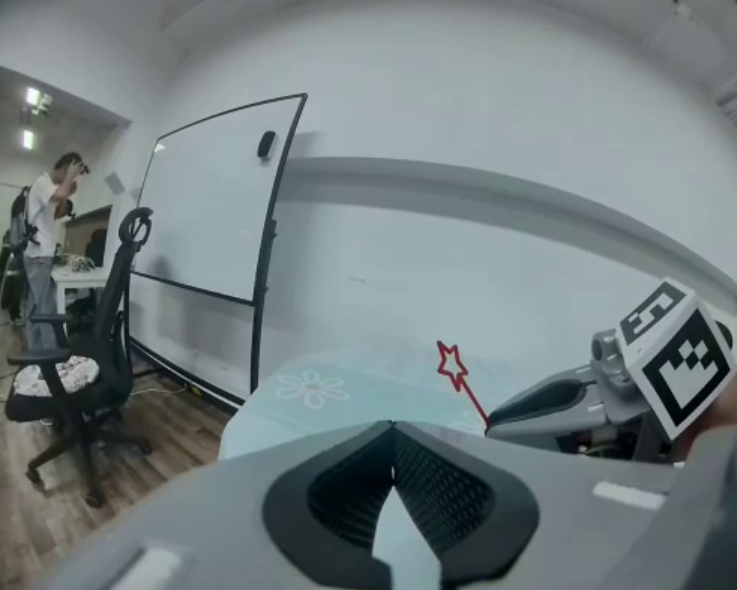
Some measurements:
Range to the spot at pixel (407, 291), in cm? 100.1
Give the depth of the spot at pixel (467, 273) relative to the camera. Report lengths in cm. 92.7
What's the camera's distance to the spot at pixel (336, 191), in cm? 109.6
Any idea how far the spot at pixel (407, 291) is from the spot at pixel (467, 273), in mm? 277
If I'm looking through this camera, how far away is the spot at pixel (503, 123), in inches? 28.7
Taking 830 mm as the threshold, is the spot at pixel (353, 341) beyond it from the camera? yes
